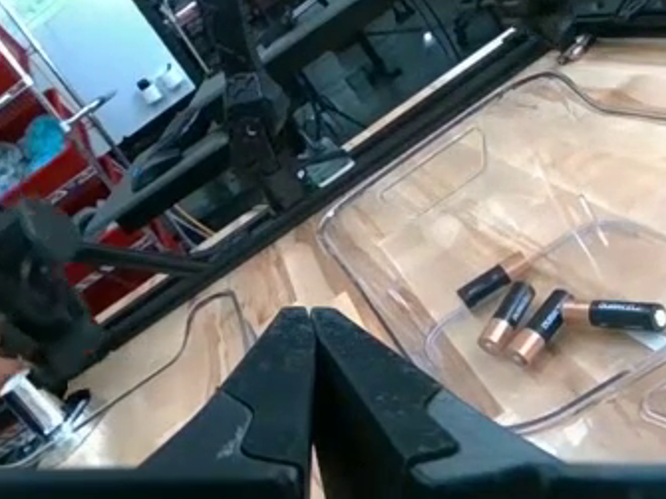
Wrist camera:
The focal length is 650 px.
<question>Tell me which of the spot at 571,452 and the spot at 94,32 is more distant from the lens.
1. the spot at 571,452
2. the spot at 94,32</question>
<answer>2</answer>
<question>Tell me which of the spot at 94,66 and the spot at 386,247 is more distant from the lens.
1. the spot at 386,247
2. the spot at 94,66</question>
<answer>2</answer>
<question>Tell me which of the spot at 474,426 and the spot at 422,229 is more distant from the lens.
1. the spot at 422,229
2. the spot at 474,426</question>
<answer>1</answer>
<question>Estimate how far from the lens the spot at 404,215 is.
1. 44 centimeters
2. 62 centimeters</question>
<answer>2</answer>
